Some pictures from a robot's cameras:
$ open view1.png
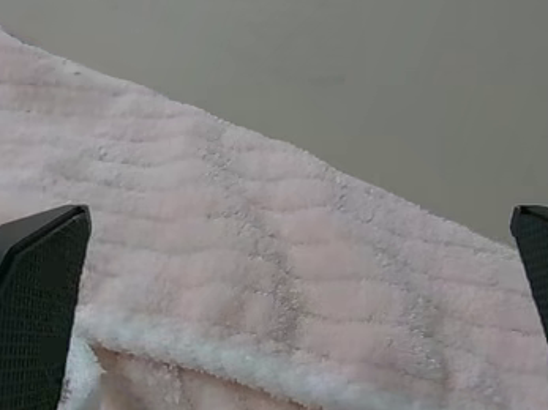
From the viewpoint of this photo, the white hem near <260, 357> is 15.6 centimetres away.
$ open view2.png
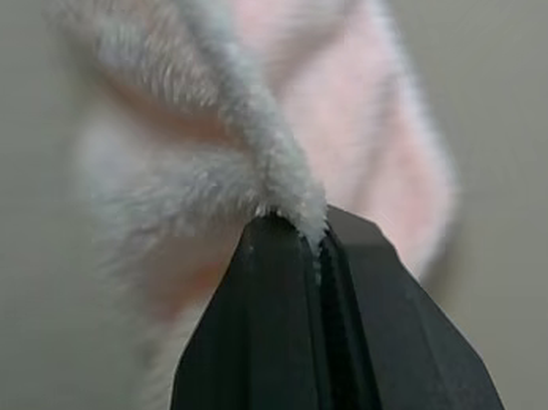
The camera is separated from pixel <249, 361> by 6.4 centimetres.
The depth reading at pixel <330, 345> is 7.3 centimetres.
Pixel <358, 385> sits 6.5 centimetres from the camera.
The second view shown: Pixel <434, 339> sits 7.0 centimetres from the camera.
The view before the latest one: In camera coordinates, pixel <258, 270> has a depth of 17.9 centimetres.
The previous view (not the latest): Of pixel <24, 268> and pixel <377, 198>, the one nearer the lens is pixel <24, 268>.
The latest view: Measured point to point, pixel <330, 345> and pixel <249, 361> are 1.3 centimetres apart.
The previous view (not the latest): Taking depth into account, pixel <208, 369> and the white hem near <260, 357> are 1.3 centimetres apart.
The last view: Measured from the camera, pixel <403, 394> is 6.3 centimetres away.
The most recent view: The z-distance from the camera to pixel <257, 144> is 9.0 centimetres.
